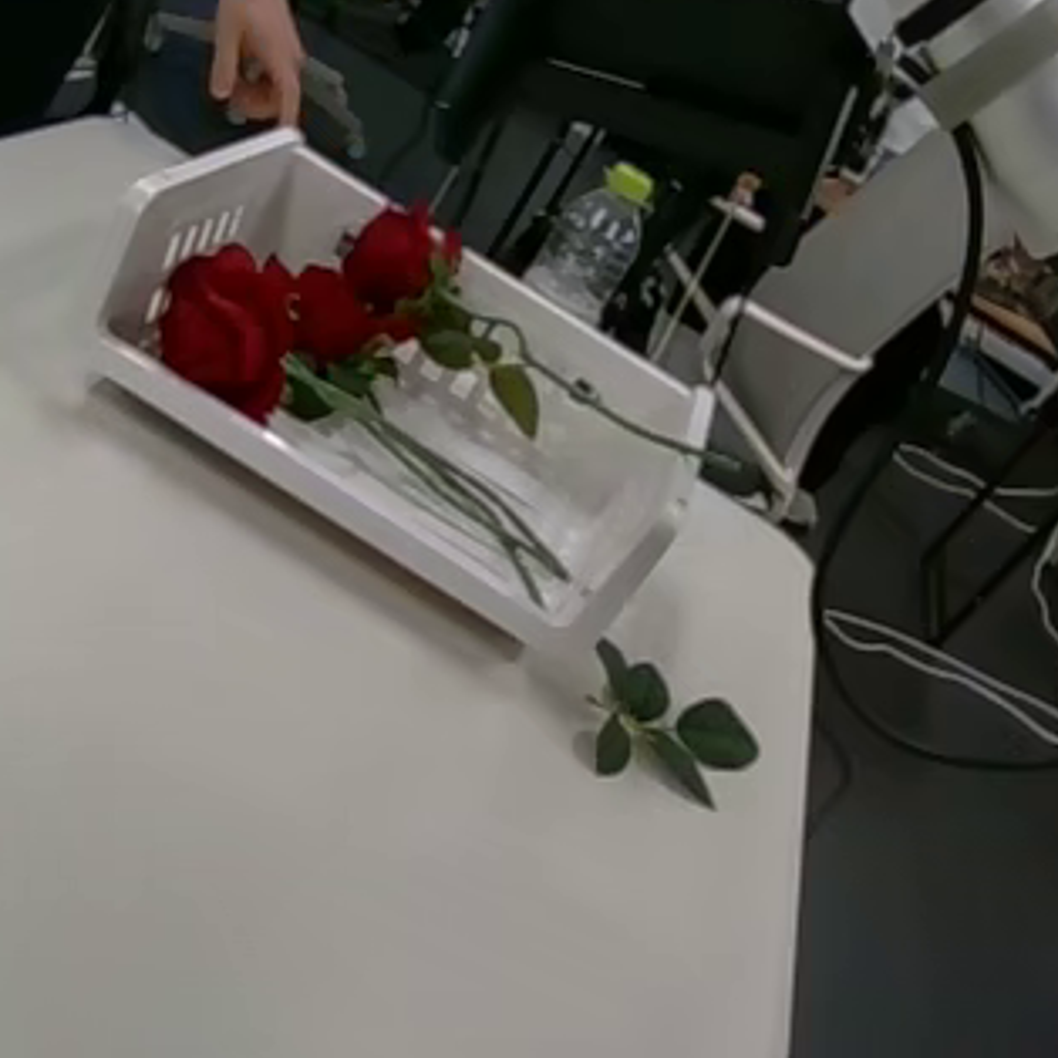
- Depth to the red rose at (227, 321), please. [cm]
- 77.3 cm
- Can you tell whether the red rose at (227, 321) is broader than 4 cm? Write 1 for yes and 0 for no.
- 1
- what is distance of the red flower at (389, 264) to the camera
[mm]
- 885 mm
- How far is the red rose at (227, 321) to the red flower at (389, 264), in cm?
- 16.1 cm
